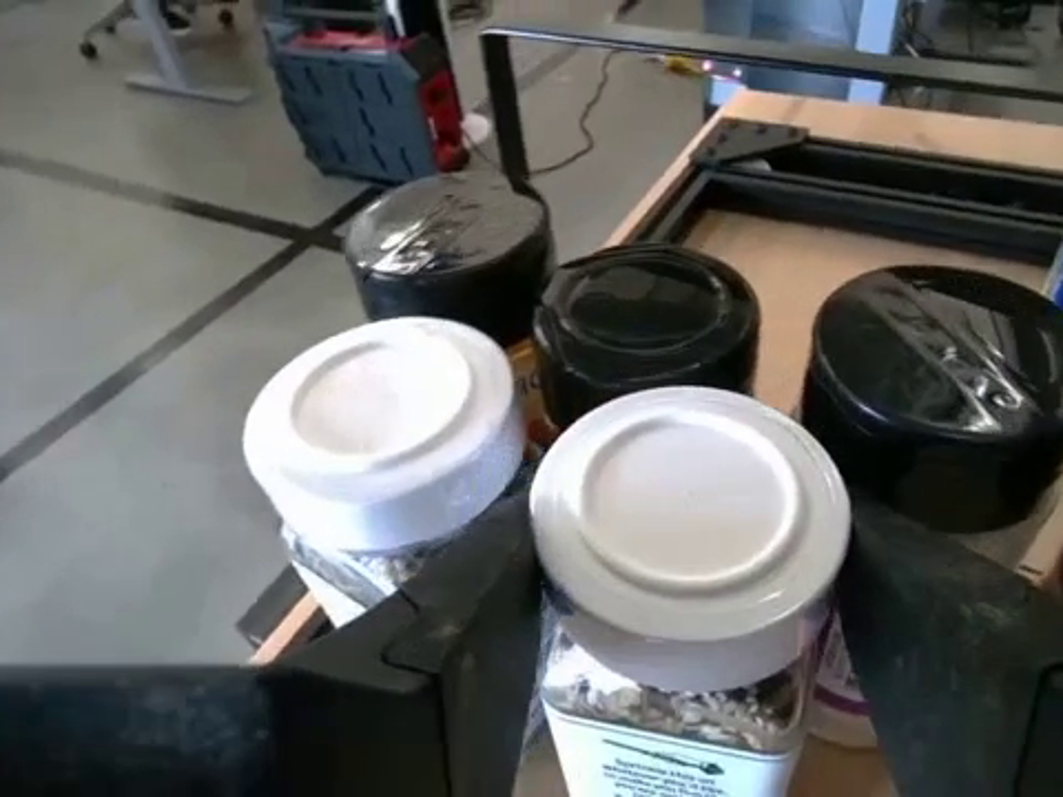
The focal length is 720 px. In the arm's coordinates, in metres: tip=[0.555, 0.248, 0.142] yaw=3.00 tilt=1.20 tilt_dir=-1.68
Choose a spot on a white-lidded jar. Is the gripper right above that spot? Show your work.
White-lidded jar: pixel (689, 556)
Going straight down, the gripper lands at: (682, 529)
Gap right in the image: about 0.001 m
Gap up in the image: about -0.014 m
Image right, in the arm's axes = (cos(yaw), sin(yaw)) = (cos(3.00), sin(3.00)) = (-0.990, 0.141)
Image up, in the arm's axes = (-sin(yaw), cos(yaw)) = (-0.141, -0.990)
Move = gap right * image right + gap up * image up = 0.001 * (-0.990, 0.141) + (-0.014) * (-0.141, -0.990) = (0.001, 0.014) m
Target = tip + move = (0.555, 0.248) + (0.001, 0.014) = (0.556, 0.262) m
Length of the move = sqrt(0.001^2 + 0.014^2) = 0.014 m
Lined up (within 0.02 m)? 0.014 < 0.02, so yes
